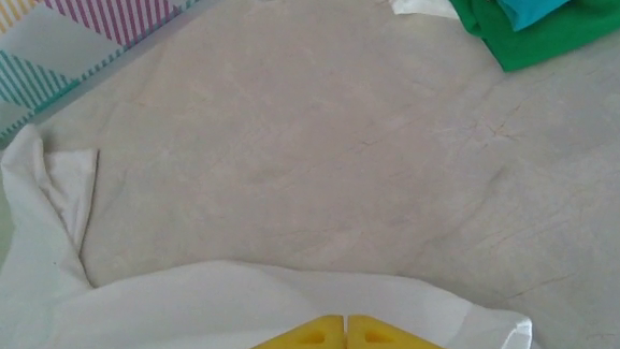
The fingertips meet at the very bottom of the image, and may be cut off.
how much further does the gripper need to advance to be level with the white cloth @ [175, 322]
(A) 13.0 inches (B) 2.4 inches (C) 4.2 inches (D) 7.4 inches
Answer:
(D) 7.4 inches
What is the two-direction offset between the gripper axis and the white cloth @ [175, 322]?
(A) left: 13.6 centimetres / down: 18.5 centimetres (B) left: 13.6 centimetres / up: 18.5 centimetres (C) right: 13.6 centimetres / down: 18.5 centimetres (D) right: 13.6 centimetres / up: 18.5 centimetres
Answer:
(A) left: 13.6 centimetres / down: 18.5 centimetres
